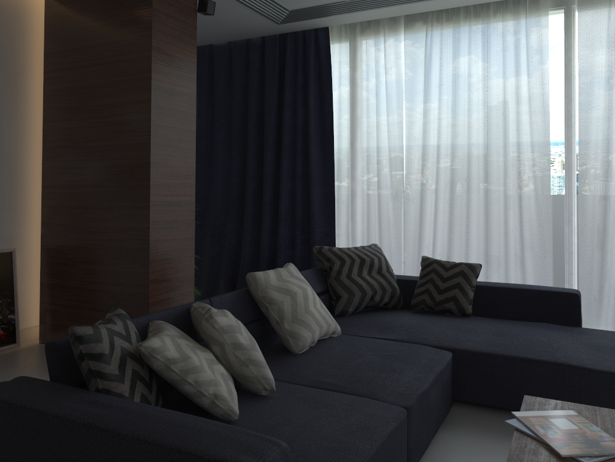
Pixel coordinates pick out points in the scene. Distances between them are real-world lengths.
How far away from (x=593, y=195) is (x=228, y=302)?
2750mm

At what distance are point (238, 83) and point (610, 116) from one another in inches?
122

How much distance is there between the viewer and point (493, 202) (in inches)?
162

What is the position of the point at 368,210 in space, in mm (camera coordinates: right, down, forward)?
(522, -177, 4565)

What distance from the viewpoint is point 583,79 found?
12.3 ft

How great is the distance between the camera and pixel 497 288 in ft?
11.6

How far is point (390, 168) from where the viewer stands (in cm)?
446

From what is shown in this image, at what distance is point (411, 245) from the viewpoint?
446cm

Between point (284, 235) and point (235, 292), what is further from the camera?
point (284, 235)

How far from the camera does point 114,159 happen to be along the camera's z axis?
3568 millimetres

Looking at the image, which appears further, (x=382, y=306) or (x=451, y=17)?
(x=451, y=17)

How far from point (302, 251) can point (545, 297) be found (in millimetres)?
2117

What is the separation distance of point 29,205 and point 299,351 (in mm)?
2543

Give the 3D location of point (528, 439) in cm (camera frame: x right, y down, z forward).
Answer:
(67, 63, 171)

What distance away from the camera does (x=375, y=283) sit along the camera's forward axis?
3.58 meters

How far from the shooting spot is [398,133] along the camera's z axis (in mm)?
4423

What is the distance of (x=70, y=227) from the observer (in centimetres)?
378

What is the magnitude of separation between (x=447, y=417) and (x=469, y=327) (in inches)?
23.2

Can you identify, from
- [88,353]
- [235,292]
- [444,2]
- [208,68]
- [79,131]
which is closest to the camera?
[88,353]

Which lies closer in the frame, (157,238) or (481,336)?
(481,336)

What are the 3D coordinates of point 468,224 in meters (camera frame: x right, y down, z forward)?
(1.26, -0.05, 4.20)

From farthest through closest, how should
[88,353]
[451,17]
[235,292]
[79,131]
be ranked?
[451,17]
[79,131]
[235,292]
[88,353]

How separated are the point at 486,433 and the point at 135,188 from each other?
8.11 feet
